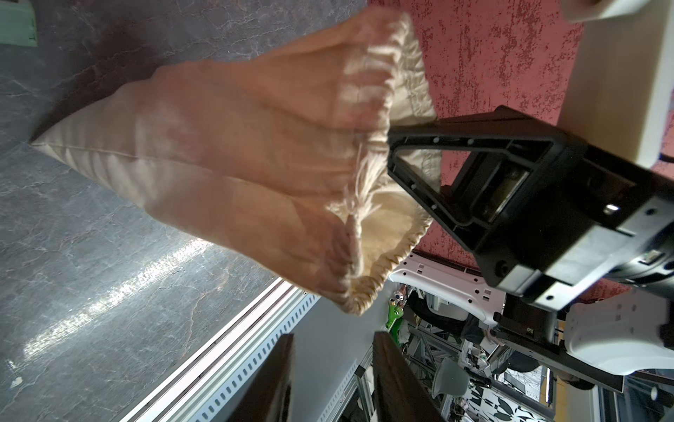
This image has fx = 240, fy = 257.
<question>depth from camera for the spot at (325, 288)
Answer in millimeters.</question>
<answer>Roughly 93 millimeters</answer>
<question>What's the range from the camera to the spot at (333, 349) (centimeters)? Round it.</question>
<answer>Roughly 66 centimeters</answer>
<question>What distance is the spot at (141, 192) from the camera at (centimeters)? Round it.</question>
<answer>Roughly 18 centimeters</answer>
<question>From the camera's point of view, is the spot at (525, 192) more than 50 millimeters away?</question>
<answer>Yes</answer>
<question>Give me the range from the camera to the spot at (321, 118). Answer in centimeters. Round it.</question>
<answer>Roughly 9 centimeters</answer>
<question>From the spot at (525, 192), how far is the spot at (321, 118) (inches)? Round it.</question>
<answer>Roughly 4 inches</answer>
